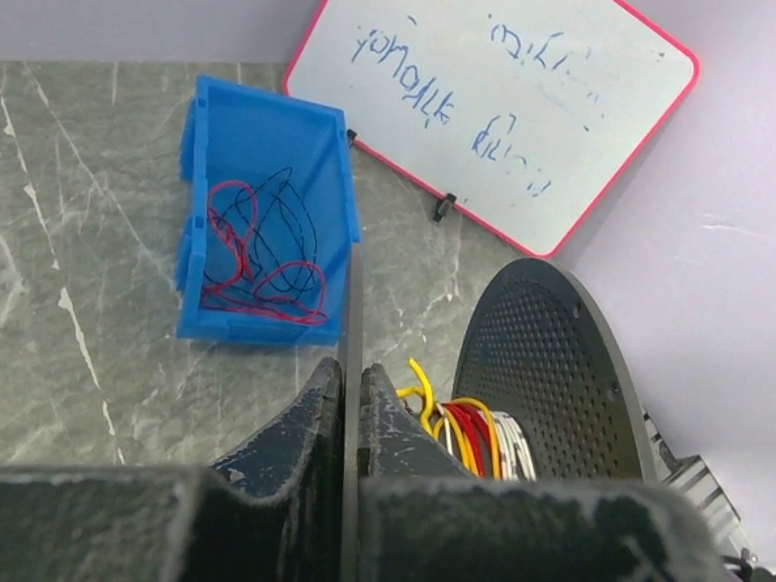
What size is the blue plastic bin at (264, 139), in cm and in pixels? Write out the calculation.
Real span ≈ 25.3 cm
Edges: (263, 344), (274, 93)
Span in pixels = sqrt((274 - 263)^2 + (344 - 93)^2) = 251 px
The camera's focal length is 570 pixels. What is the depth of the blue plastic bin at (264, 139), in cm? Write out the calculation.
Depth = focal length * real span / span in pixels = 570 * 25.3 / 251 = 57.5 cm
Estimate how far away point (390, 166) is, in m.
0.735
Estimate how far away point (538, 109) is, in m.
0.686
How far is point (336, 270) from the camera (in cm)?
55.1
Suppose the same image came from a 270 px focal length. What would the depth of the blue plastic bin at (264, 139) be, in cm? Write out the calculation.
Depth = focal length * real span / span in pixels = 270 * 25.3 / 251 = 27.2 cm
